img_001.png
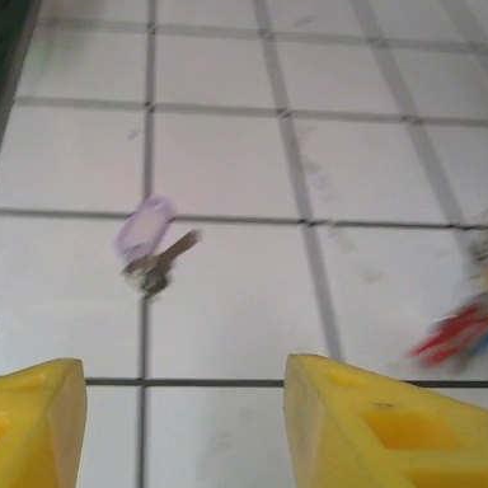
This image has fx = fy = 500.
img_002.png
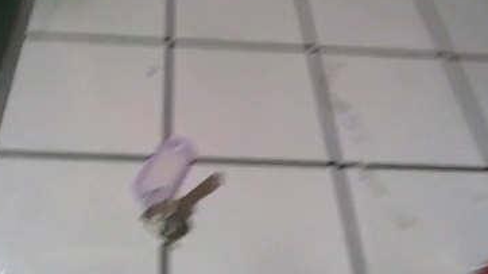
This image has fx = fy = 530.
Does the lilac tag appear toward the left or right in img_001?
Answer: left
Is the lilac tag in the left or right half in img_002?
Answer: left
